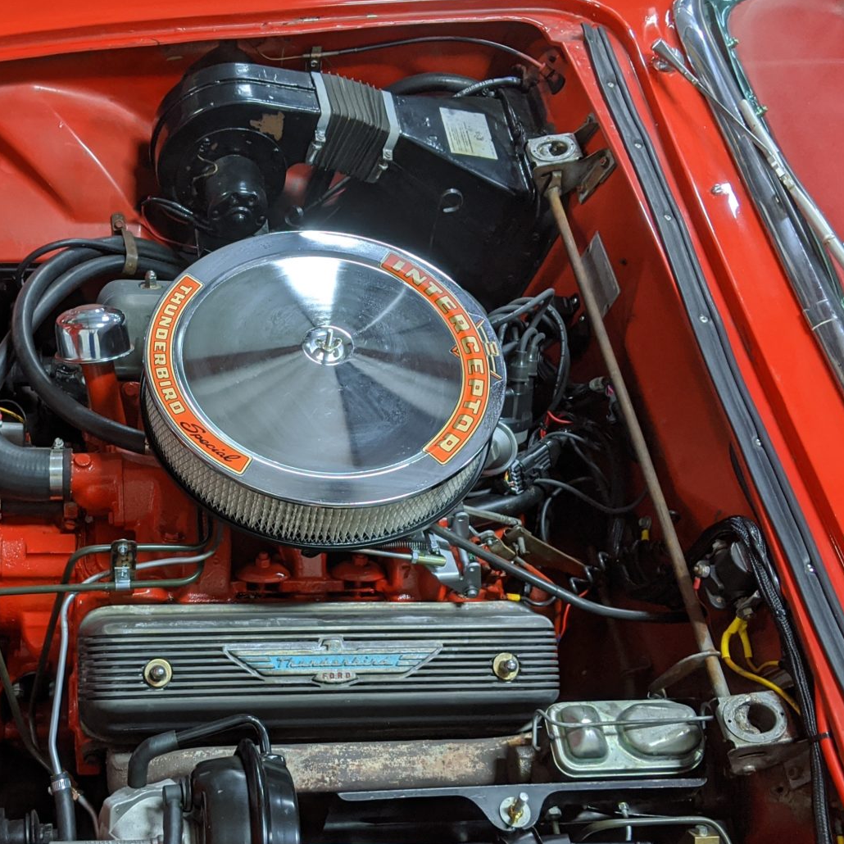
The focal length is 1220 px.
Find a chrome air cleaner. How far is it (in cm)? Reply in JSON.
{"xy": [320, 387], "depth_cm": 127.8}
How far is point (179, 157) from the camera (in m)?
1.637
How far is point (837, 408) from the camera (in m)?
1.340
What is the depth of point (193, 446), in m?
1.209
